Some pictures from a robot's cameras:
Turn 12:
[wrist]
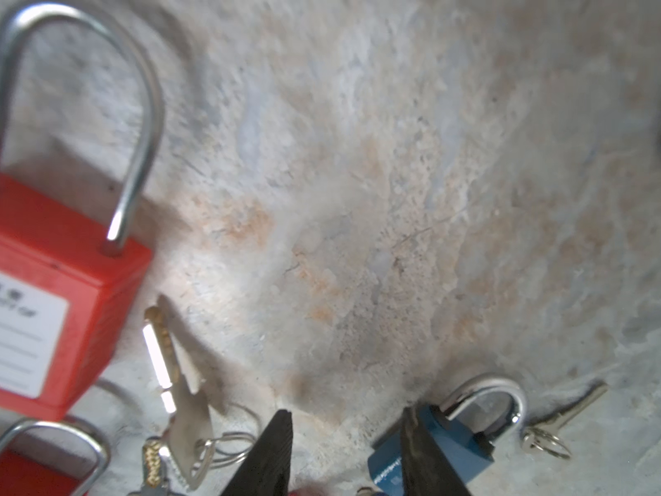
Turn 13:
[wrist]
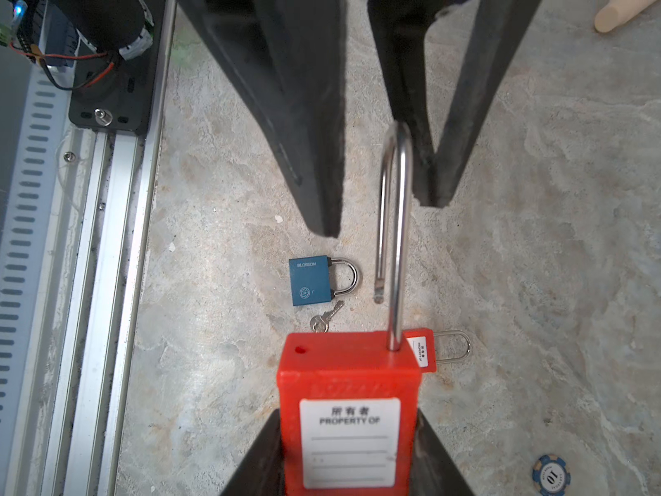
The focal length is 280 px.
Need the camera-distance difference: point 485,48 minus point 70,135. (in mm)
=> -226 millimeters
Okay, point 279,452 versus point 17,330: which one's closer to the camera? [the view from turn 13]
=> point 279,452
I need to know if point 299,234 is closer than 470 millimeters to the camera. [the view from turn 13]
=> yes
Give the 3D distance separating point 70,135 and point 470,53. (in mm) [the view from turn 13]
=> 377 millimeters
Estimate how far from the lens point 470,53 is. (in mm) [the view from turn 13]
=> 75 millimeters
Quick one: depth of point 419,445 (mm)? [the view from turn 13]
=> 73 millimeters
